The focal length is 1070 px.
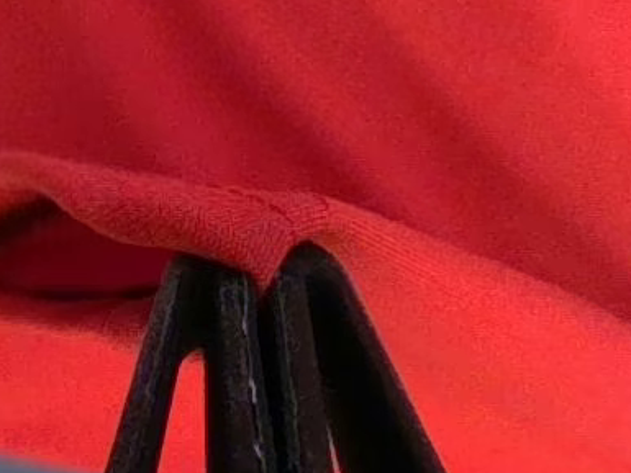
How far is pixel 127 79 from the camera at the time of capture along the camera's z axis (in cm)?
19.4

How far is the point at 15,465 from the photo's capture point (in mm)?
230

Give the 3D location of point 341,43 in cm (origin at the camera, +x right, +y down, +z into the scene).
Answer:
(0.4, -3.7, 21.2)

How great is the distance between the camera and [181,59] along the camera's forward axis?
0.649ft

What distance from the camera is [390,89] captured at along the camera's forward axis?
220mm

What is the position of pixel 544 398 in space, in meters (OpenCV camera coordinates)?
(0.044, 0.032, 0.219)

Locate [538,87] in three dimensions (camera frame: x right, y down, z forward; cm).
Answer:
(4.6, -3.1, 23.6)

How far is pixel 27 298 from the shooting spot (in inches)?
6.98

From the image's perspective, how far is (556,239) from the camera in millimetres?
250

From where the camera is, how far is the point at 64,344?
182 millimetres

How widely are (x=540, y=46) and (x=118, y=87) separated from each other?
0.302ft

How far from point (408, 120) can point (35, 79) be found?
0.253ft

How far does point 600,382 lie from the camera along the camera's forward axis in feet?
0.720

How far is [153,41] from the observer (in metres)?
0.195
